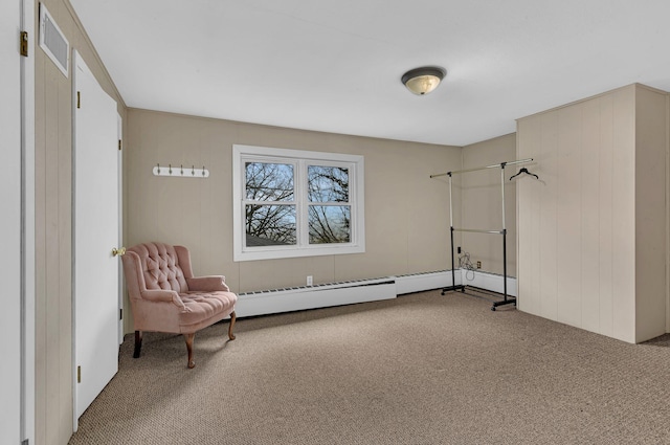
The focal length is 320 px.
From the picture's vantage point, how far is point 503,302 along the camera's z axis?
13.5ft

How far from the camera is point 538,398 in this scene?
211 cm

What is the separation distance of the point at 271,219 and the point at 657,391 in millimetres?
3828

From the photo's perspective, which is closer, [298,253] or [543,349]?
[543,349]

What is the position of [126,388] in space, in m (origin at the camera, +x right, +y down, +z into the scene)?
(-1.48, 1.18, 2.29)

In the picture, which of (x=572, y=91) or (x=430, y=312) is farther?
(x=430, y=312)

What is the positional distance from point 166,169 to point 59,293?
2.20 meters

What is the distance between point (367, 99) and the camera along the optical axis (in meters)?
3.29

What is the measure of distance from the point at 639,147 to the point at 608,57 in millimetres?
1060

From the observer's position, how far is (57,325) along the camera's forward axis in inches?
63.3

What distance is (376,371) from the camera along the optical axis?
2.51m

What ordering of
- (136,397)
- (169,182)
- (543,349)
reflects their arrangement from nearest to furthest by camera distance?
(136,397), (543,349), (169,182)

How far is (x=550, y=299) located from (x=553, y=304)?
53 mm

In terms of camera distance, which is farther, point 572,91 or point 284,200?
point 284,200

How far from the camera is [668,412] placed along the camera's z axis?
196 cm

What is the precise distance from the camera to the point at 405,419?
191 centimetres

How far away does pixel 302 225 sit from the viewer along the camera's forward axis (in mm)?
4352

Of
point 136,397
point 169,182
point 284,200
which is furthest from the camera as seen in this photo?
point 284,200

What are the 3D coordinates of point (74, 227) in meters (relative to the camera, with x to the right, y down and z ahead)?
(-1.47, 0.03, 1.83)

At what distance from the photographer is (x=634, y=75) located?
276 cm

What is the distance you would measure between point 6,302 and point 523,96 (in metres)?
4.01

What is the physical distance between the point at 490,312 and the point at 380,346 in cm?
176

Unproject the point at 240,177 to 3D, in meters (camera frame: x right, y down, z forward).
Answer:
(-1.16, -0.55, 3.95)
